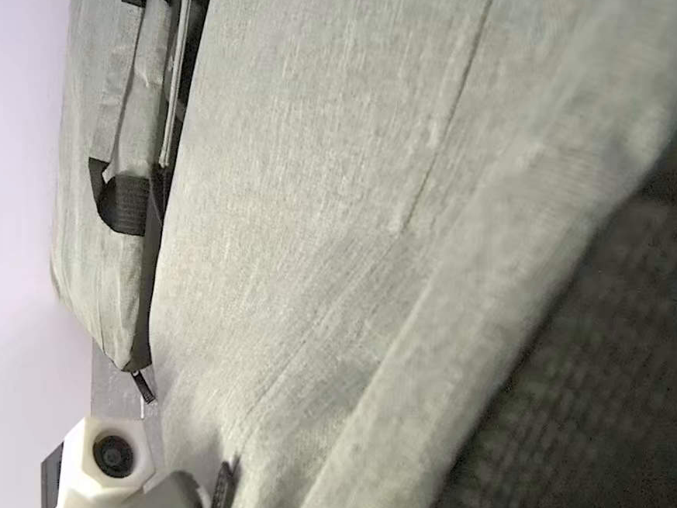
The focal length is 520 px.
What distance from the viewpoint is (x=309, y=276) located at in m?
0.13

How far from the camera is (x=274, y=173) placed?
0.16 meters

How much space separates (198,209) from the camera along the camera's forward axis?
21.4 cm

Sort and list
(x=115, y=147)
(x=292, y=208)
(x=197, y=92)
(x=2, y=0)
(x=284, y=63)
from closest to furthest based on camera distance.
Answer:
(x=292, y=208)
(x=284, y=63)
(x=197, y=92)
(x=115, y=147)
(x=2, y=0)

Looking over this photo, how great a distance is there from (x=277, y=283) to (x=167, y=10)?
241 millimetres

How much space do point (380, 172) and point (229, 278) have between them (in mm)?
74

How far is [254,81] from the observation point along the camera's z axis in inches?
7.35

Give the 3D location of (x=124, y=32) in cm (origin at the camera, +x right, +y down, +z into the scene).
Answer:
(-14.6, -13.7, 36.1)

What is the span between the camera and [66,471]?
172 mm

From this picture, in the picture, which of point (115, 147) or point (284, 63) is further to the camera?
point (115, 147)

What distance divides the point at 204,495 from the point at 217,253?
0.268 ft

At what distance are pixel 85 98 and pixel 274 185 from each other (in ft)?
1.20

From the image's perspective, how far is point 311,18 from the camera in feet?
0.51

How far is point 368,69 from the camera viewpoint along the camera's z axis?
0.13 m

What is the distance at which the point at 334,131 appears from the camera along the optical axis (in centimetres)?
13.7

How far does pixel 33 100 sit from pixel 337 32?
1.903 feet

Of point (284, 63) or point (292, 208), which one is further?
point (284, 63)

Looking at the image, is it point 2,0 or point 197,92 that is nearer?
point 197,92

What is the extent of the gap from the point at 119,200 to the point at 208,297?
178mm

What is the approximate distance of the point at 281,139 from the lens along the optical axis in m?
0.16

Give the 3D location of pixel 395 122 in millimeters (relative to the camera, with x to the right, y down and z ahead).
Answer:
(11, -25, 116)

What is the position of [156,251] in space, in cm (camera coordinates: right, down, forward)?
(-11.8, -0.1, 33.0)

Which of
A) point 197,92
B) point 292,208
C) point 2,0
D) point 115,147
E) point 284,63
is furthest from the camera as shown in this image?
point 2,0
